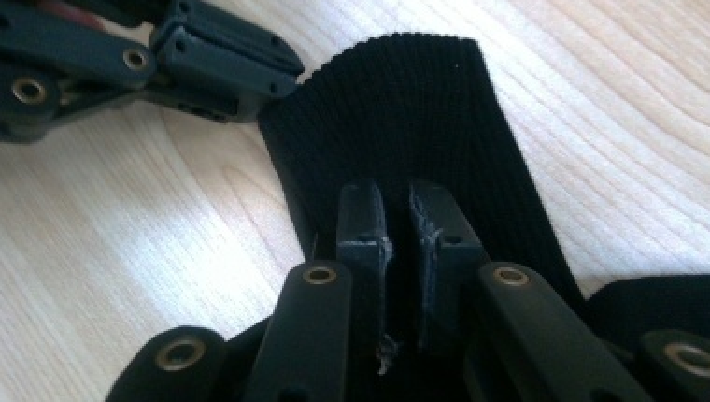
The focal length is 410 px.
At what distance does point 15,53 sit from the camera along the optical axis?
0.07 metres

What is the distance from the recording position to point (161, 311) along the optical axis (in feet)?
0.42

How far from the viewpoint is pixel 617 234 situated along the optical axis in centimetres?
12.2

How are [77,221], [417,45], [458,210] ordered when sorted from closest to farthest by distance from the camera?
[458,210] → [417,45] → [77,221]

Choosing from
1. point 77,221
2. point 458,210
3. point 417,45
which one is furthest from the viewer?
point 77,221

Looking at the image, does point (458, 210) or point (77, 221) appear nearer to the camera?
point (458, 210)

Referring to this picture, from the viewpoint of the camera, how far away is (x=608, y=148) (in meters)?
0.13

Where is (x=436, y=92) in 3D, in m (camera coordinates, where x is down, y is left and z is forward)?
(-0.029, -0.021, 0.107)

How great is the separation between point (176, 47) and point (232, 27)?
1.9 centimetres

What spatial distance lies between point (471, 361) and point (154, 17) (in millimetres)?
112

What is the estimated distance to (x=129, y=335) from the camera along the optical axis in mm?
129

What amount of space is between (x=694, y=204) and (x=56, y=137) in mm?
211

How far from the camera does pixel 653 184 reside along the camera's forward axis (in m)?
0.12

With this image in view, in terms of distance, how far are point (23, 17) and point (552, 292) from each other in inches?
4.28

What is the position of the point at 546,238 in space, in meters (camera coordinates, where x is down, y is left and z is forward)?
(0.009, -0.047, 0.099)

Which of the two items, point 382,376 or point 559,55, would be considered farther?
point 559,55

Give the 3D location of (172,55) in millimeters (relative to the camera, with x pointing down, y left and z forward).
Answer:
(-35, 44, 96)

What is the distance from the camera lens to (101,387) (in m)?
0.13

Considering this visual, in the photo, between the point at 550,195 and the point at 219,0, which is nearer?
the point at 550,195

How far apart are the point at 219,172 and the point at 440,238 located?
0.284 feet

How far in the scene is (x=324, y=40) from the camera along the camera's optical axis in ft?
0.46

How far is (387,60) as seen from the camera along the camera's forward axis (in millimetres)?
108

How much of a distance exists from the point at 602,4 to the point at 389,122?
0.306 ft
